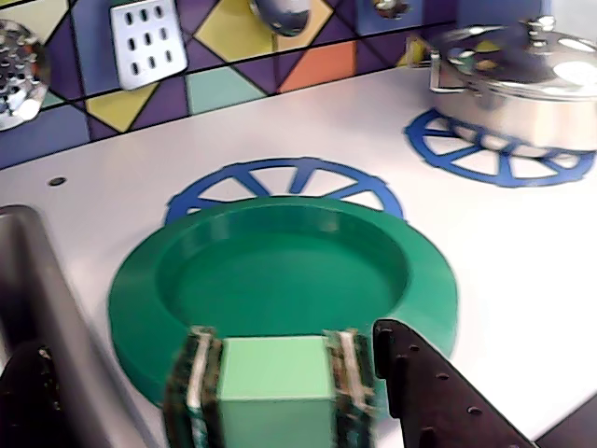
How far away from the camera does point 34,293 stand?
0.767 feet

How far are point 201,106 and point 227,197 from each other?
0.114 metres

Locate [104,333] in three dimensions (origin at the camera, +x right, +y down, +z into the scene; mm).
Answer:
(-78, 41, 216)

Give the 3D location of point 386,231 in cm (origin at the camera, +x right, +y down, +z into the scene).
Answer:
(2.5, 0.4, 23.6)

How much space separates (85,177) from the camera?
0.319 meters

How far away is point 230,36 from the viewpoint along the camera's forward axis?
375 millimetres

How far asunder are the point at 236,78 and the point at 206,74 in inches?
0.84

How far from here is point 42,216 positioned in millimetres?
288

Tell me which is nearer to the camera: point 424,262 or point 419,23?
point 424,262

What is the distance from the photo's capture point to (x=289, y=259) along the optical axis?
247 mm

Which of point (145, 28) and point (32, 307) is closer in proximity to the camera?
point (32, 307)

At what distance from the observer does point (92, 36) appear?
1.075 feet

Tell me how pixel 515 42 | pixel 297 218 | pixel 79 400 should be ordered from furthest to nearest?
pixel 515 42, pixel 297 218, pixel 79 400

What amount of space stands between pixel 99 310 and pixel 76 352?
2.9 cm

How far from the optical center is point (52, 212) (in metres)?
0.291

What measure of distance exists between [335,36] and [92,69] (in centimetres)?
16.4

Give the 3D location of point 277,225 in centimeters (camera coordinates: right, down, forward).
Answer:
(-1.8, 0.2, 26.2)

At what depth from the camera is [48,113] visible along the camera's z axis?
333mm

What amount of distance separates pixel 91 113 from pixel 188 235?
0.148 m

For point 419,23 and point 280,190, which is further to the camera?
point 419,23

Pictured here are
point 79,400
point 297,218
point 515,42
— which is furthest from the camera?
point 515,42

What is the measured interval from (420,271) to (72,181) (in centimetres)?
20.0

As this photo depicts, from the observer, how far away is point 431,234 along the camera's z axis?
26.5 cm
